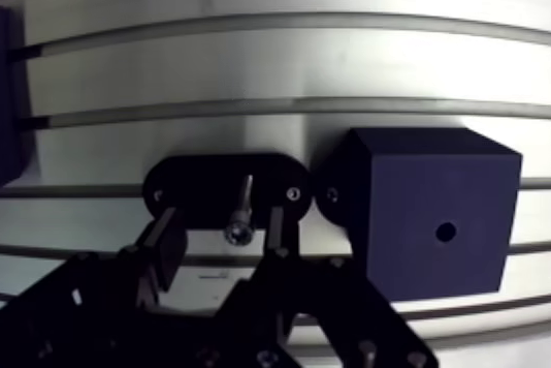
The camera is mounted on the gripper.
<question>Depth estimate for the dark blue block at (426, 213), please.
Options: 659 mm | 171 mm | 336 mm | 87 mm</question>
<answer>171 mm</answer>
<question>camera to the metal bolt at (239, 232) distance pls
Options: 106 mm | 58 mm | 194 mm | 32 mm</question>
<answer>194 mm</answer>
